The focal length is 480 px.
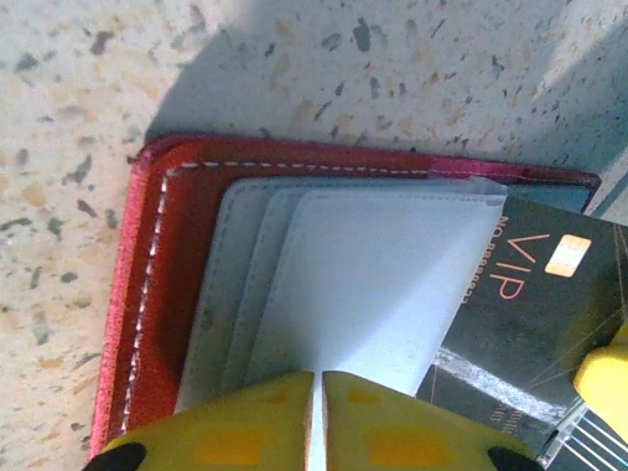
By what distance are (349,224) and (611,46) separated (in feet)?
0.332

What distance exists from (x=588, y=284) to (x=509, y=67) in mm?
61

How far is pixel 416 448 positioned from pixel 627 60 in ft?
0.439

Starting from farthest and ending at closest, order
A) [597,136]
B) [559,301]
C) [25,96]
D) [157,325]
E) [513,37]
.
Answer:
[597,136] → [559,301] → [513,37] → [157,325] → [25,96]

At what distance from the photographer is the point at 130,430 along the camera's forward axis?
67 mm

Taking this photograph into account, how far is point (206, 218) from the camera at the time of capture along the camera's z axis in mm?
63

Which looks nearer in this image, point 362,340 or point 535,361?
point 362,340

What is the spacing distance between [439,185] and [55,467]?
81 mm

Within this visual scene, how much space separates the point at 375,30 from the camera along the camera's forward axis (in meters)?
0.070

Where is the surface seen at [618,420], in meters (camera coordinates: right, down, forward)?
(0.084, 0.051, 0.134)

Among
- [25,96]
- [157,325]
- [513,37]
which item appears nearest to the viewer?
[25,96]

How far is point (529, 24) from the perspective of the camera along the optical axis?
9.6 cm

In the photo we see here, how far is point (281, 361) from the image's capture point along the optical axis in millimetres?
85

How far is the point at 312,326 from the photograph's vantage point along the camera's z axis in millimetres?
85

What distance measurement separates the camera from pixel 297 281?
0.253 ft

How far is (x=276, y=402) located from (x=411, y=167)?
0.048 metres

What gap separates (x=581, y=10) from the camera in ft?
0.350

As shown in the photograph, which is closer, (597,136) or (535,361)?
(535,361)

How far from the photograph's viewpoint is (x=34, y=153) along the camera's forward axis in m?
0.049

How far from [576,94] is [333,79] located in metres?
0.090

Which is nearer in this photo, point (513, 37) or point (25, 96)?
point (25, 96)

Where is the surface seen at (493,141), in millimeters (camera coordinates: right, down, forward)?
(42, -22, 111)

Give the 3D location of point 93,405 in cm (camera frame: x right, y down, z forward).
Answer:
(-3.3, 2.6, 7.3)
